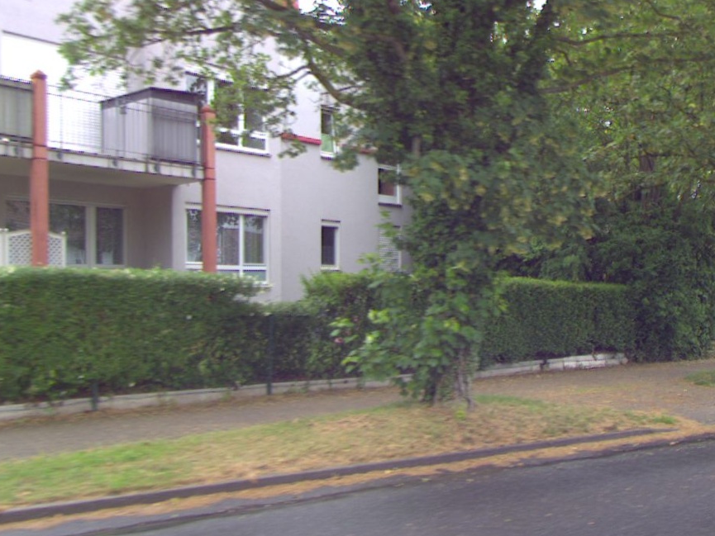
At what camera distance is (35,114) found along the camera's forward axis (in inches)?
525

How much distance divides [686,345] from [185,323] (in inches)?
512

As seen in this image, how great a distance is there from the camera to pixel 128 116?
1522cm

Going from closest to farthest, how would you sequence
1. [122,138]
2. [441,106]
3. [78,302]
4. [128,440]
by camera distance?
[128,440]
[441,106]
[78,302]
[122,138]

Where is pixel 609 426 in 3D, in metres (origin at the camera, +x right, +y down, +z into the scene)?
(2.99, 1.81, 9.46)

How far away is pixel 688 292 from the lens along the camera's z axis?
60.5 ft

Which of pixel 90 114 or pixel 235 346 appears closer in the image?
pixel 235 346

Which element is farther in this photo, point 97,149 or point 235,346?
point 97,149

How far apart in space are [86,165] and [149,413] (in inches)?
274

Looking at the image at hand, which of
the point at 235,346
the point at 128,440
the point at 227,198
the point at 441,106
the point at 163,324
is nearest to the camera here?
the point at 128,440

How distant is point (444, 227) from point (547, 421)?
8.06ft

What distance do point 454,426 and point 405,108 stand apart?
3.46 meters

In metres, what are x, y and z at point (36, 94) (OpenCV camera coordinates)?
(-5.10, -2.65, 13.38)

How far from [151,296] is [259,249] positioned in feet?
24.8

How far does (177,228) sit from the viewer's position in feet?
53.9

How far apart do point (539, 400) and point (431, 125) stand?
360 cm

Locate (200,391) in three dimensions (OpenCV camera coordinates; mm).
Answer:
(-2104, 1608, 11054)

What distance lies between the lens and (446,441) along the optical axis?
331 inches

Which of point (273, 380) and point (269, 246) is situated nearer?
point (273, 380)

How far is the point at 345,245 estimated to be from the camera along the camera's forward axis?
21.4 metres

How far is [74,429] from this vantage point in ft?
27.9

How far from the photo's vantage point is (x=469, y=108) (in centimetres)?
959

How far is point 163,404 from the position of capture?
1018cm
